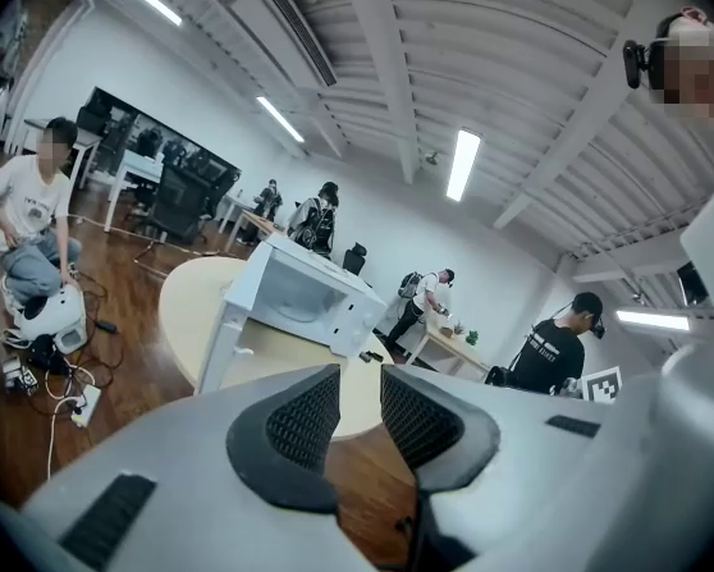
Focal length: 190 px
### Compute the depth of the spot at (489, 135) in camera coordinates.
Roughly 148.3 centimetres.

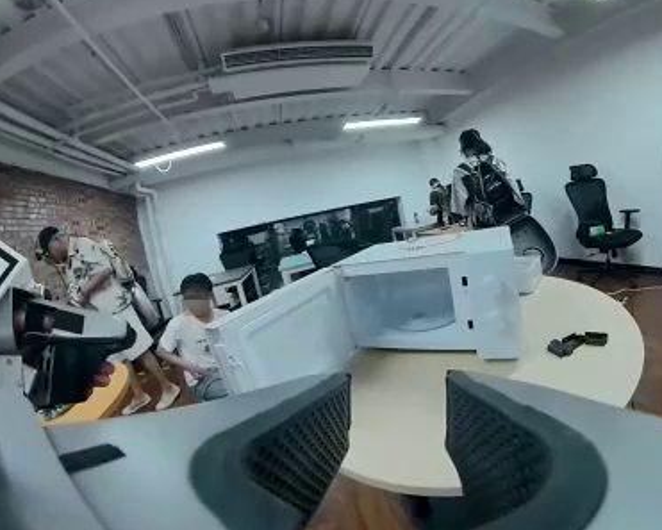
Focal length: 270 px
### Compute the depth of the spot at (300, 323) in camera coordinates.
Roughly 57.9 centimetres.

